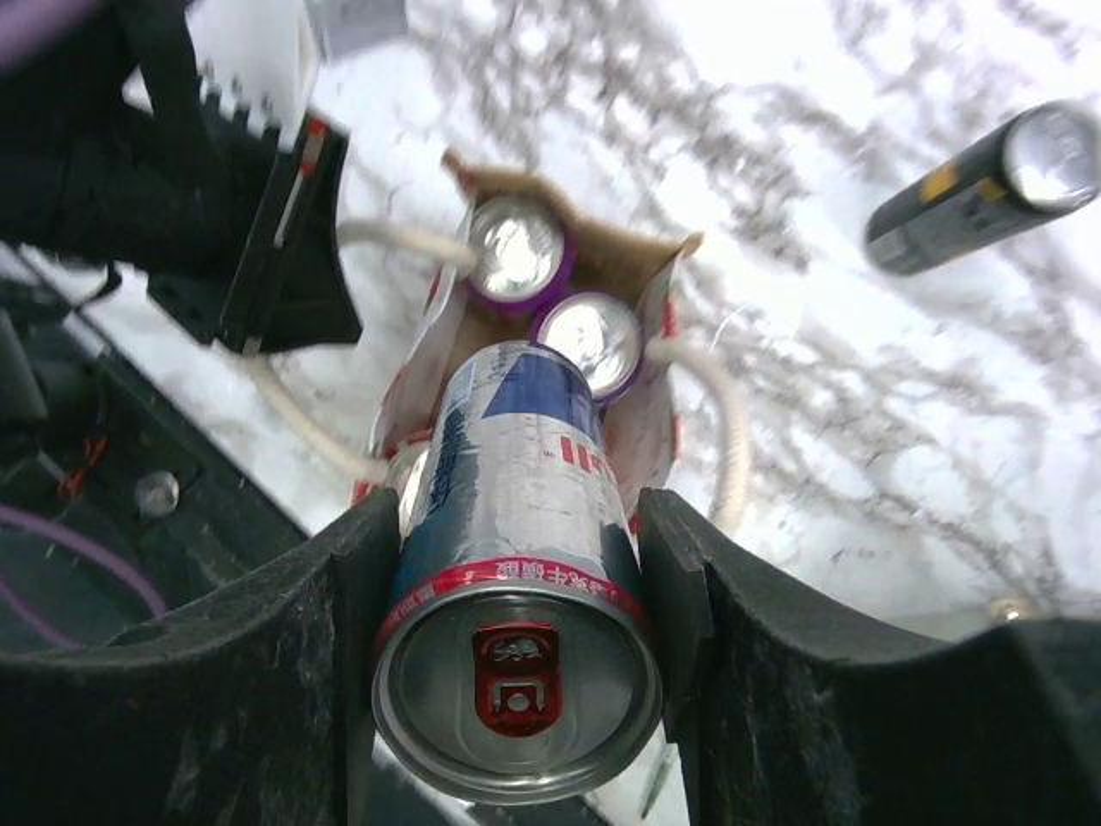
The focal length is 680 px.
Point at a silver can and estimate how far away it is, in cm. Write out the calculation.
Position in the image: (518, 687)
Edge pixels: (392, 597), (632, 551)
Size in pixels = √((632 - 392)² + (597 - 551)²) = 244 px
Actual size ≈ 4.3 cm
Distance from the camera = focal length × actual size / size in pixels = 680 × 4.3 / 244 = 12.0 cm
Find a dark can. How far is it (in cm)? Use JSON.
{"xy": [1029, 172], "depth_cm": 33.6}
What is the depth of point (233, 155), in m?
0.242
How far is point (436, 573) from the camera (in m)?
0.110
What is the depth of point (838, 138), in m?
0.480
